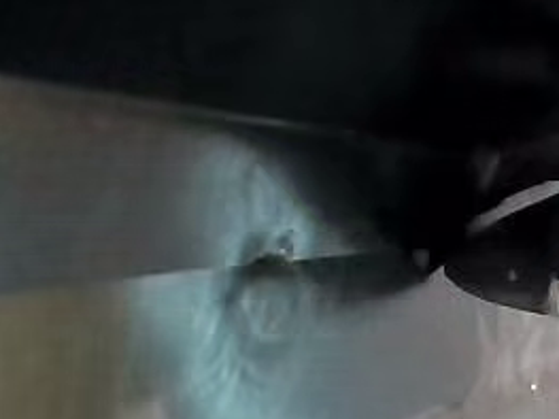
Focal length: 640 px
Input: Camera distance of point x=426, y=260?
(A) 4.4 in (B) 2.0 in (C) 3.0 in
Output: A
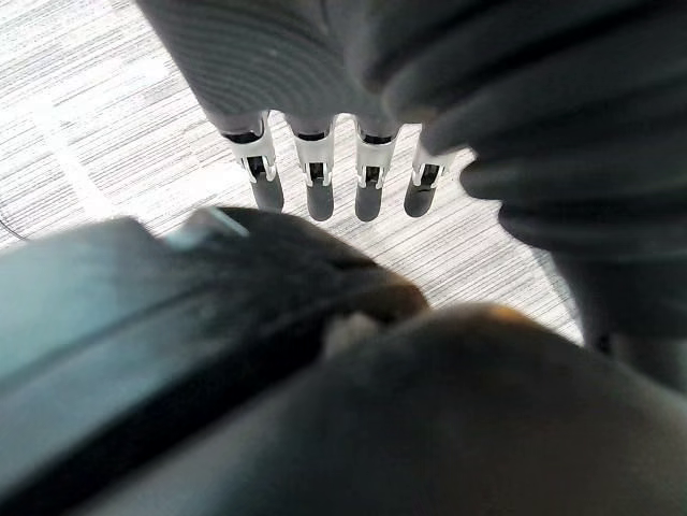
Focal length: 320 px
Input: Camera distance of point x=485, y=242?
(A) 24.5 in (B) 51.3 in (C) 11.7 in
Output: A
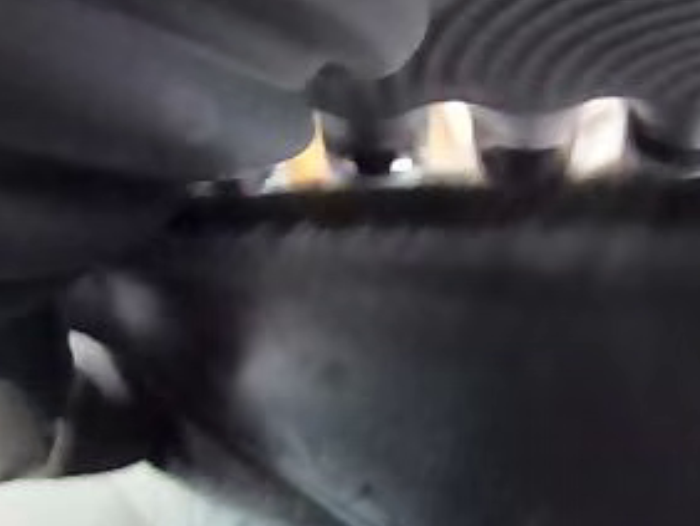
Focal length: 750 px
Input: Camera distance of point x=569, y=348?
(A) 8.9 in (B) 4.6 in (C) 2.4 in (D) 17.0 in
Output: C
